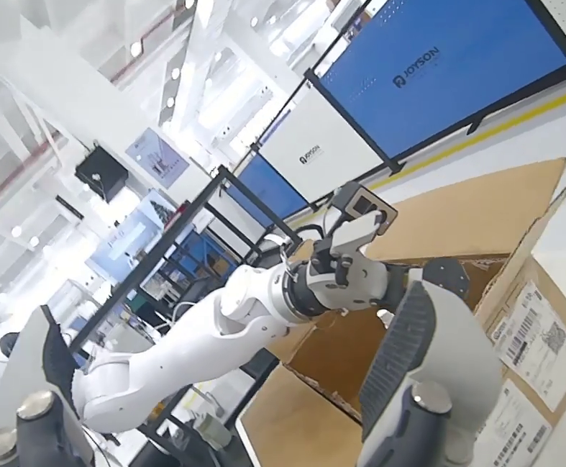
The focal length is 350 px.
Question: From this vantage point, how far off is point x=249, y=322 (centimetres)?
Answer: 42.4

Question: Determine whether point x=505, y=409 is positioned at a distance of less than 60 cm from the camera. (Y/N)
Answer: Y

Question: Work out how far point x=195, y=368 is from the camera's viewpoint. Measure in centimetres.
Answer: 44.7

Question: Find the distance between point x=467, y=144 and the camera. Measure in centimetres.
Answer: 250.2

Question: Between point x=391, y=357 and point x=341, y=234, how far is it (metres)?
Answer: 0.215

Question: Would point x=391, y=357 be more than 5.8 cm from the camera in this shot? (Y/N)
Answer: Y

